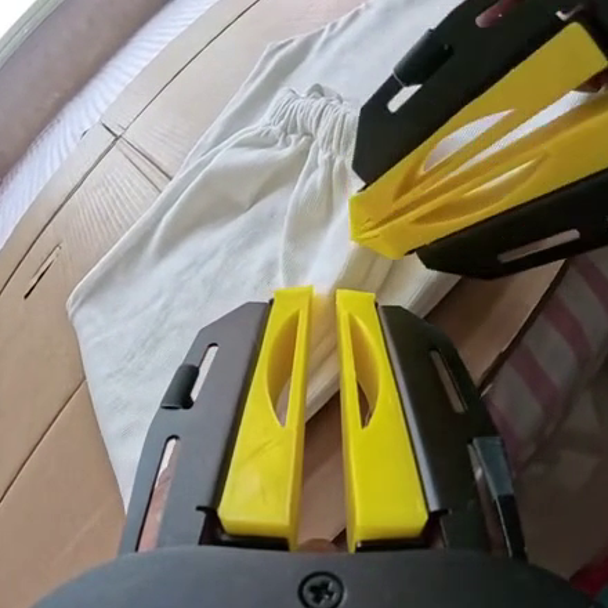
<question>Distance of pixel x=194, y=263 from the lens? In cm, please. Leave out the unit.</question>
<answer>35.8</answer>
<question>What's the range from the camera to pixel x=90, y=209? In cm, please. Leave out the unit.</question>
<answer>66.8</answer>
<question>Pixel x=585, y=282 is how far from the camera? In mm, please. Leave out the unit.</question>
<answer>241</answer>
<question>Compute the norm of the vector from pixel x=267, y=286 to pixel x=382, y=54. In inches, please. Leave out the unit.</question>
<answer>11.7</answer>
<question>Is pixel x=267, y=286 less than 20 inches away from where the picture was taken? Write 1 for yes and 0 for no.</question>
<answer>1</answer>
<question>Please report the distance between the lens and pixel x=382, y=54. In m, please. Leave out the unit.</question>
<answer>0.374</answer>
